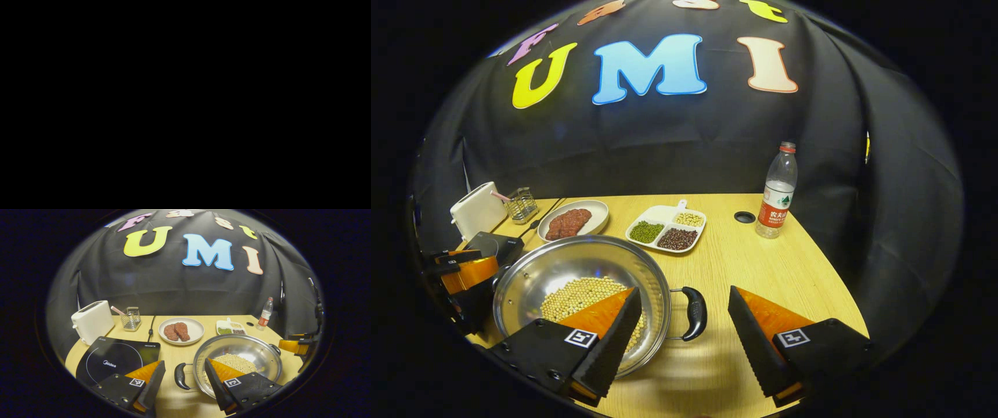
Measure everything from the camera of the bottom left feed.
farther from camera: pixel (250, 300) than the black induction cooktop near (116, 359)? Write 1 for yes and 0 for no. 1
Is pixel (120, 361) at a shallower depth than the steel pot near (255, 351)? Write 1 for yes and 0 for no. 1
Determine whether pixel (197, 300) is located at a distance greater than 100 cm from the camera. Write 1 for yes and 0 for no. 0
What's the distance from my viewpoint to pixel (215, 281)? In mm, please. Around 582 mm.
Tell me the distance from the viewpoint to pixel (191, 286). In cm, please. 58.5 cm from the camera.
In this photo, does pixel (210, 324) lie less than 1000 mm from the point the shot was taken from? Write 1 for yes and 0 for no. 1
